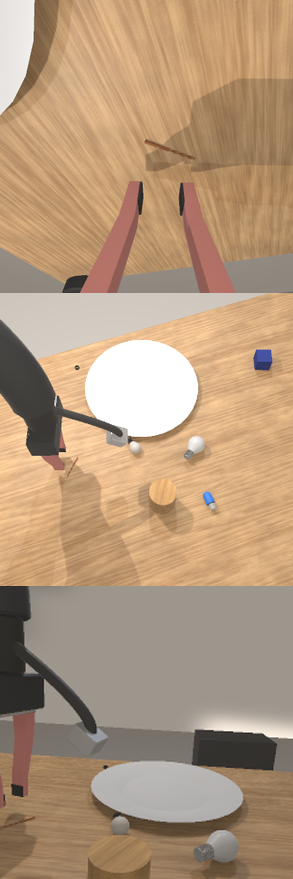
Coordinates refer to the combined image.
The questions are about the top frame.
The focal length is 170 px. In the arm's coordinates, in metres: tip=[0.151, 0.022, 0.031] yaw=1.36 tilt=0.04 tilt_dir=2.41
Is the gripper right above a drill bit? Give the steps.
Drill bit: at (166, 149)
Spot straight below the gripper: (161, 167)
Gap right in the image ≈ 0.005 m
Gap up in the image ≈ 0.026 m
Image right, in the arm's axes = (cos(yaw), sin(yaw)) = (cos(1.36), sin(1.36)) = (0.209, 0.978)
Image up, in the arm's axes = (-sin(yaw), cos(yaw)) = (-0.978, 0.209)
Move = gap right × image right + gap up × image up = 0.005 × (0.209, 0.978) + 0.026 × (-0.978, 0.209) = (-0.024, 0.010) m
Goal = tip + move = (0.151, 0.022) + (-0.024, 0.010) = (0.127, 0.032) m
Distance to move = √((-0.024)² + 0.010²) = 0.026 m
Lined up (within 0.02 m)? 0.026 ≥ 0.02, so no
